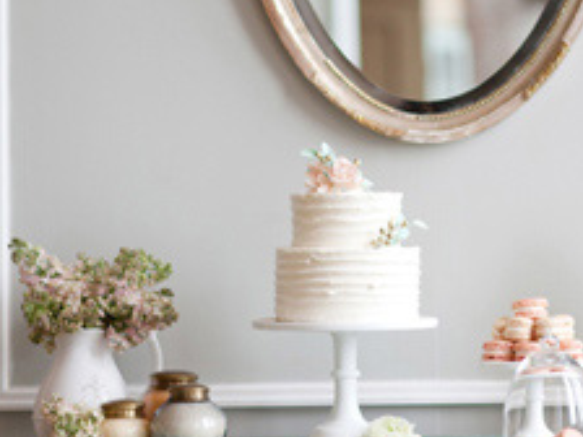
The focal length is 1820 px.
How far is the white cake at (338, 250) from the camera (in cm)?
308.8
